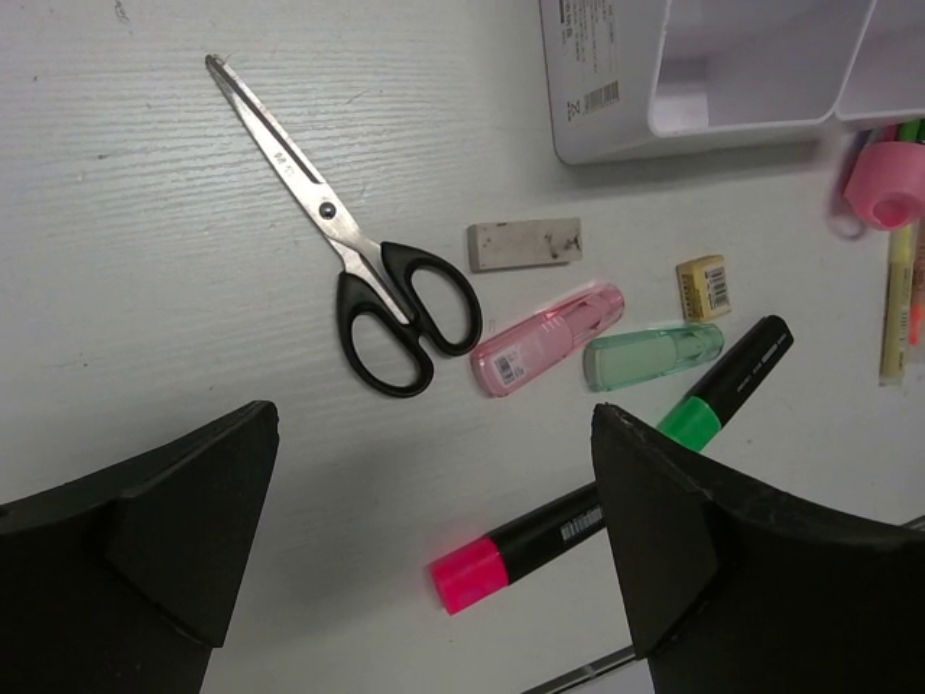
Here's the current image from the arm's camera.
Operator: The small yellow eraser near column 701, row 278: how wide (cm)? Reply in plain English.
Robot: Approximately 2.4 cm.
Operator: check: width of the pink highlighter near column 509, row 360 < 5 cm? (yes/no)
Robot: Yes.
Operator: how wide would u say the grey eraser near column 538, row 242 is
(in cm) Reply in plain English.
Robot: I'd estimate 2.0 cm.
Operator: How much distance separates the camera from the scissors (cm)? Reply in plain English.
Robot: Estimated at 25.0 cm.
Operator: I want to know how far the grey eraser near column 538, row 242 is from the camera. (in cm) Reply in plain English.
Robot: Somewhere near 26.3 cm.
